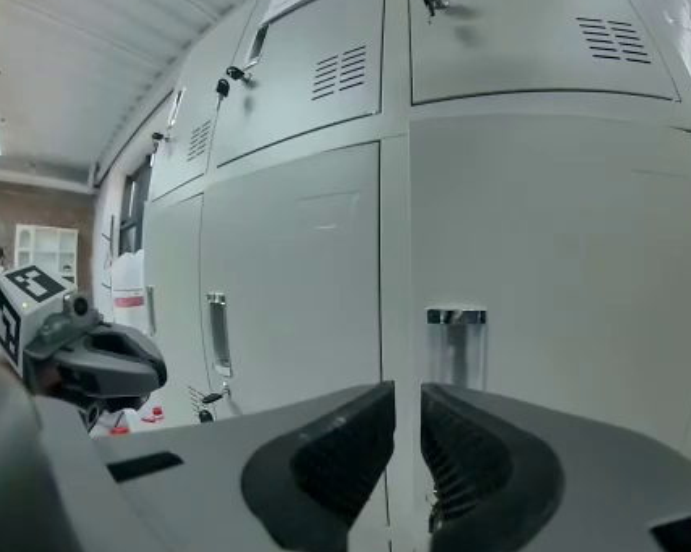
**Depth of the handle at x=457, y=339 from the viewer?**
Estimated at 17.6cm.

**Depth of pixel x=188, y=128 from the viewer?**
Estimated at 41.6cm.

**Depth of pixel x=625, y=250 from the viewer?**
Estimated at 10.7cm.

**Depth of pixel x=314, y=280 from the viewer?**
Estimated at 24.4cm.

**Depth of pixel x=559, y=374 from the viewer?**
Estimated at 13.5cm.

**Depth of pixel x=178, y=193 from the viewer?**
Estimated at 41.3cm.

